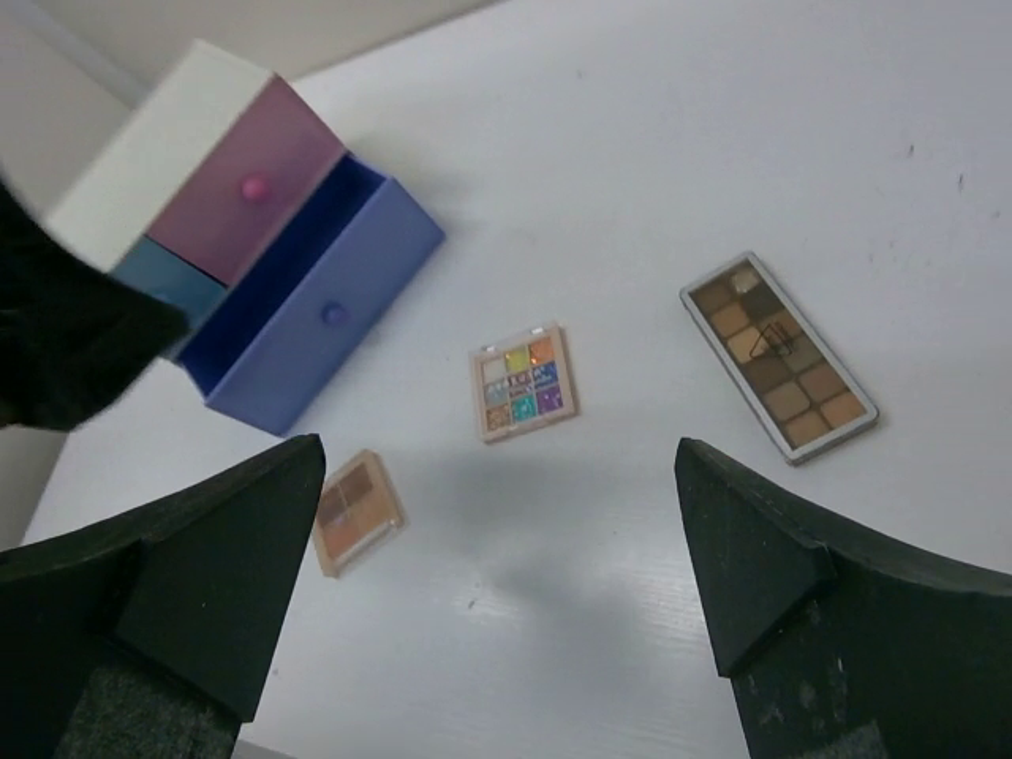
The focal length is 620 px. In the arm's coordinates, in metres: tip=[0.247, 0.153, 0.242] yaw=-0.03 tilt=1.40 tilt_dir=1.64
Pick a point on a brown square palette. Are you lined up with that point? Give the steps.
Brown square palette: at (359, 513)
Going straight down, the gripper lands at: (719, 596)
Gap right in the image ≈ -0.240 m
Gap up in the image ≈ 0.072 m
Image right, in the arm's axes = (cos(yaw), sin(yaw)) = (cos(-0.03), sin(-0.03)) = (1.000, -0.030)
Image up, in the arm's axes = (-sin(yaw), cos(yaw)) = (0.030, 1.000)
Move = gap right × image right + gap up × image up = -0.240 × (1.000, -0.030) + 0.072 × (0.030, 1.000) = (-0.238, 0.079) m
Target = tip + move = (0.247, 0.153) + (-0.238, 0.079) = (0.009, 0.232) m
Distance to move = √((-0.238)² + 0.079²) = 0.251 m
Lined up (within 0.02 m)? 0.251 ≥ 0.02, so no
